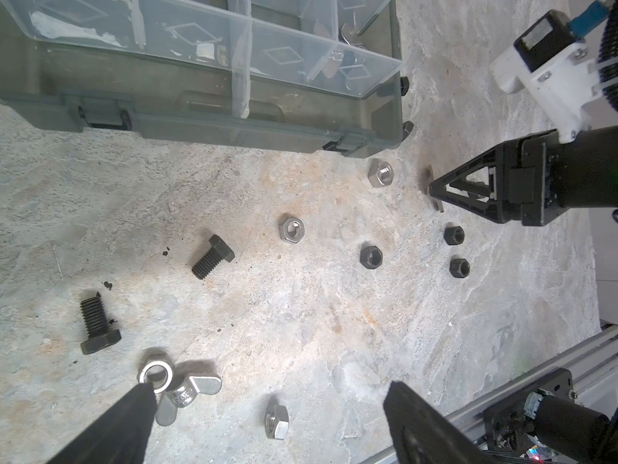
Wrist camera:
From the black hex nut located at column 372, row 256, the spot where the black screw located at column 220, row 252 is lies, in the camera's frame, 15.2 cm to the left, 0.7 cm up and 7.9 cm back.
Moving the silver nut located at column 277, row 414 over to the black hex nut located at column 372, row 256 requires a horizontal shift in the frame to the right.
The way the silver nut located at column 277, row 414 must go, vertically in the frame, to land at the black hex nut located at column 372, row 256 is up.
